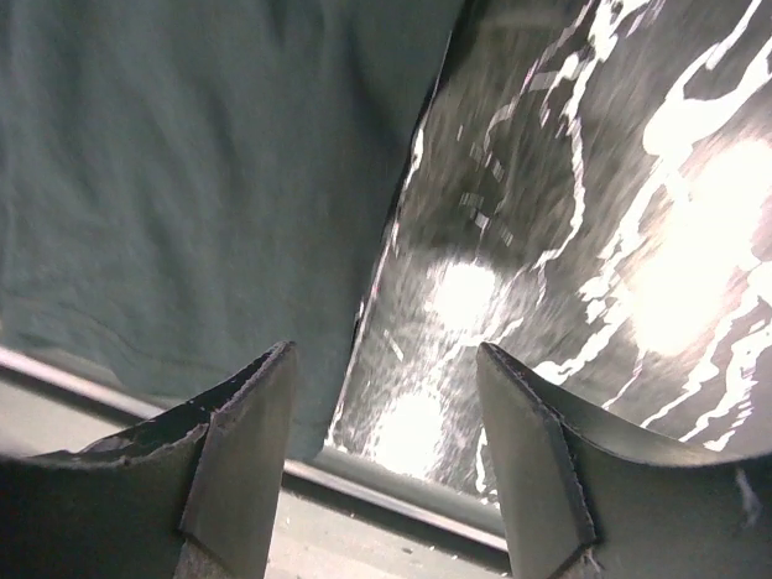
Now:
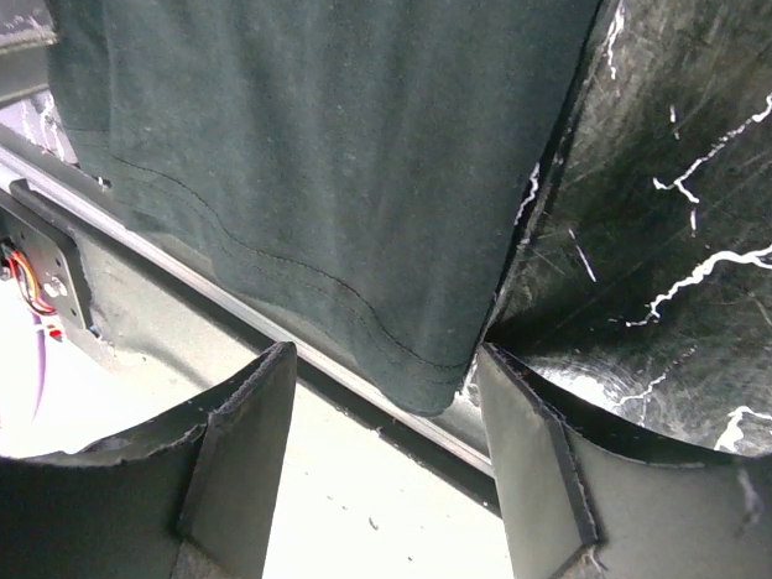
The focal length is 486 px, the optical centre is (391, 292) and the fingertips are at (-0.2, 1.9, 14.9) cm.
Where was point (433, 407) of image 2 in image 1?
[311, 452]
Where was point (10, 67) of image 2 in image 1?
out of view
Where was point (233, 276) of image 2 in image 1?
[135, 379]
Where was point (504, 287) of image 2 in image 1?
[349, 369]
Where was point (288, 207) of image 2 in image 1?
[187, 326]
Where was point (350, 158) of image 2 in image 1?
[237, 294]
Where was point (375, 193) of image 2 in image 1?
[258, 315]
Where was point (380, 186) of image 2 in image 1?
[261, 310]
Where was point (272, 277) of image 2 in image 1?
[173, 377]
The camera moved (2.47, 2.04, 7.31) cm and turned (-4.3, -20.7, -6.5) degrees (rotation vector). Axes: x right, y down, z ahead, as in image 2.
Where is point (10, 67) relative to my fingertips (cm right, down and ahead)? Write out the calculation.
Match in image 1: out of view, so can't triangulate
Estimated depth ~ 17.8 cm
Right of the camera ~ -14.1 cm
Down from the camera ~ -8.3 cm
Offset = (right, down, depth) - fingertips = (-14.1, -8.3, 17.8) - (-0.2, 1.9, 14.9) = (-13.9, -10.2, 2.9) cm
If I closed now, would that point be between the fingertips? no
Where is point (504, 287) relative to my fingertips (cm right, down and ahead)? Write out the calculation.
Match in image 1: (349, 369)
Lens distortion: small
With the camera's turn undone = (349, 369) rotated by (4.3, 20.7, 6.5) degrees = (521, 338)
Parallax in y = 338 - 287 = 51 px
Pixels from centre = 338 - 292 = 46 px
Depth = (focal length * move down - pixels from centre * move ahead) / parallax = (486 * 2.04 - 46 * 7.31) / 51 = (991.44 - 336.26) / 51 = 655.18 / 51 = 12.8 cm
Right of the camera = (x - centre x) * depth / focal length = (504 - 391) * 12.8 / 486 = 3.0 cm
Down from the camera = (y - centre y) * depth / focal length = (287 - 292) * 12.8 / 486 = -0.1 cm
Offset = (right, down, depth) - fingertips = (3.0, -0.1, 12.8) - (-0.2, 1.9, 14.9) = (3.2, -2.0, -2.1) cm
If I closed now, would that point be between the fingertips? no
